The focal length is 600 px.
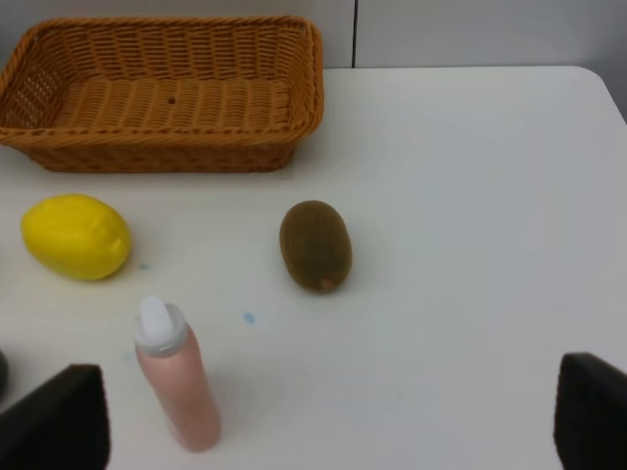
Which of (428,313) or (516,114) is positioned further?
(516,114)

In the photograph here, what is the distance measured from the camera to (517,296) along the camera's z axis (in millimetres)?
481

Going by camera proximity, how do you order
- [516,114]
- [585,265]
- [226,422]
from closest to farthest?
[226,422]
[585,265]
[516,114]

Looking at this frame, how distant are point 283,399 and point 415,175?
26.0cm

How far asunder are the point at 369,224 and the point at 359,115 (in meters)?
0.159

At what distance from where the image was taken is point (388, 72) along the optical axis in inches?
26.92

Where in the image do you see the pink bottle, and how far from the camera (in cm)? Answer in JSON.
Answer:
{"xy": [181, 376], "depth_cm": 31.3}

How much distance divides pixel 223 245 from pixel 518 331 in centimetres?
24.5

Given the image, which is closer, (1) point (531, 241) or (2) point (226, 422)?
(2) point (226, 422)

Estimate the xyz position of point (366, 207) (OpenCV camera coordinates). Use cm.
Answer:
(4.5, -2.8, 53.9)

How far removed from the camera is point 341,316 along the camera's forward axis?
459 millimetres

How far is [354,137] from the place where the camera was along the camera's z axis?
0.605m

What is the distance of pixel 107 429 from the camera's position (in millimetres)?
119

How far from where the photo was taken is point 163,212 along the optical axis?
0.518m

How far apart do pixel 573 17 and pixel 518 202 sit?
25.9cm

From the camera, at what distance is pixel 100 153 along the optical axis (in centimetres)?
51.7

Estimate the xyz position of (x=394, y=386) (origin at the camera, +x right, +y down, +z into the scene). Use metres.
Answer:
(0.054, 0.105, 0.424)

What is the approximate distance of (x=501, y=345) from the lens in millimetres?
451
